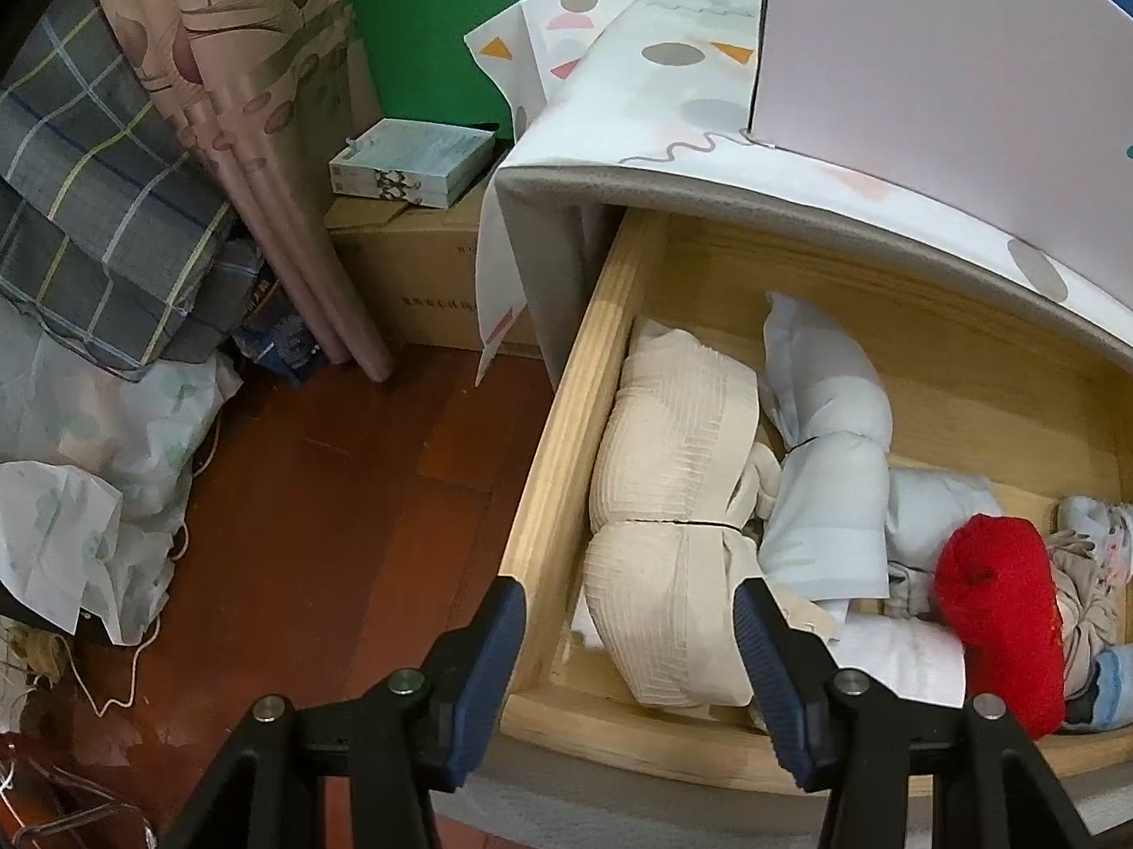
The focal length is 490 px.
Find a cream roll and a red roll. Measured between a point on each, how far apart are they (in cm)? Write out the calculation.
Cream roll: pixel (676, 512), depth ≈ 17.4 cm
Red roll: pixel (1001, 615), depth ≈ 13.3 cm
Offset across the image ≈ 12.7 cm
Depth offset = 17.4 − 13.3 = 4.1 cm
Total distance = √(offset across the image² + depth offset²) = √(12.7² + 4.1²) = 13.3 cm
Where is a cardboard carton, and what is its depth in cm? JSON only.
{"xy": [398, 258], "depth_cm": 47.1}
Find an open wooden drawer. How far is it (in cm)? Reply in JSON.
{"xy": [556, 416], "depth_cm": 17.2}
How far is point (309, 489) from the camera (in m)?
0.565
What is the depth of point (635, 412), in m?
0.191
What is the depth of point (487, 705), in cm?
8.0
